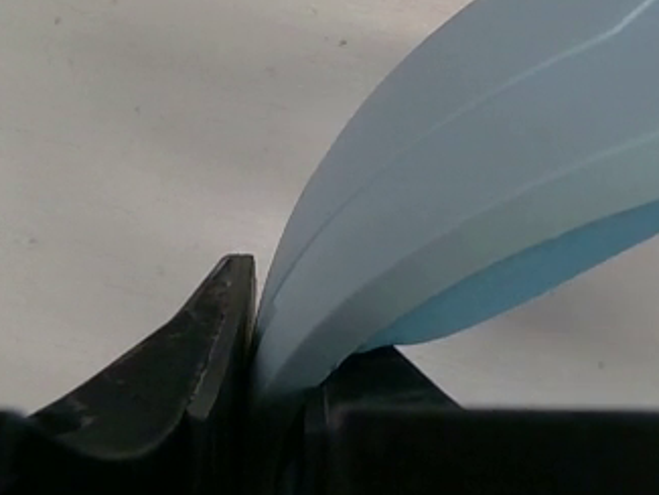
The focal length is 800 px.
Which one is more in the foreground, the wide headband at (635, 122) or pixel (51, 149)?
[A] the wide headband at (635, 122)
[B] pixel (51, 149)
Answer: [A] the wide headband at (635, 122)
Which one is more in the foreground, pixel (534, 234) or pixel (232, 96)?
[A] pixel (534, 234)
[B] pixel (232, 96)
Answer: [A] pixel (534, 234)
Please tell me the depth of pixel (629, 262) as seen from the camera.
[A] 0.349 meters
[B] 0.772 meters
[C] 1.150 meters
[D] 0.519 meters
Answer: [A] 0.349 meters
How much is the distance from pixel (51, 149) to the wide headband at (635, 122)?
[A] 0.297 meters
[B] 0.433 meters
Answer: [A] 0.297 meters
